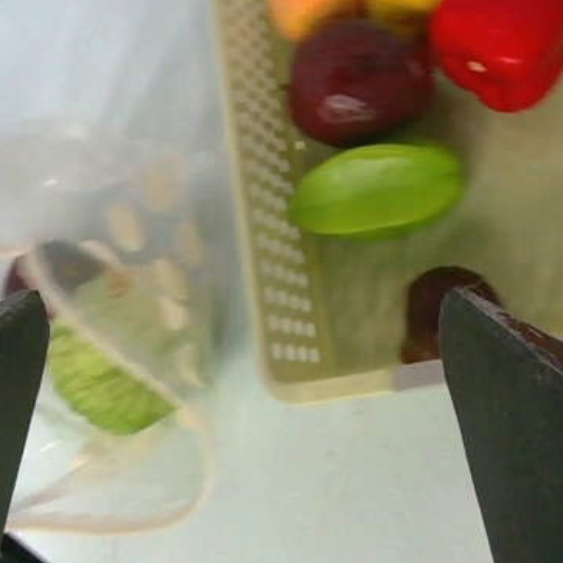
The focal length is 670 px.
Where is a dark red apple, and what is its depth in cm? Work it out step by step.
Position in the image: (361, 89)
Edge pixels: (290, 83), (433, 83)
Apparent size = 433 − 290 = 143 px
Physical size ≈ 7.8 cm
Distance from the camera = focal length × physical size / apparent size = 670 × 7.8 / 143 = 36.5 cm
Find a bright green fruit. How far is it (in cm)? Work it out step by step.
Position in the image: (378, 190)
Edge pixels: (296, 190), (462, 190)
Apparent size = 462 − 296 = 166 px
Physical size ≈ 9.2 cm
Distance from the camera = focal length × physical size / apparent size = 670 × 9.2 / 166 = 37.1 cm
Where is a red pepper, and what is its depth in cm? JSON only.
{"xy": [507, 14], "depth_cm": 33.3}
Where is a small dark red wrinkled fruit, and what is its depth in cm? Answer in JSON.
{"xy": [425, 286], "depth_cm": 34.9}
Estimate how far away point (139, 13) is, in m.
0.537
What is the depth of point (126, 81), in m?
0.526
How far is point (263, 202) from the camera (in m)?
0.377
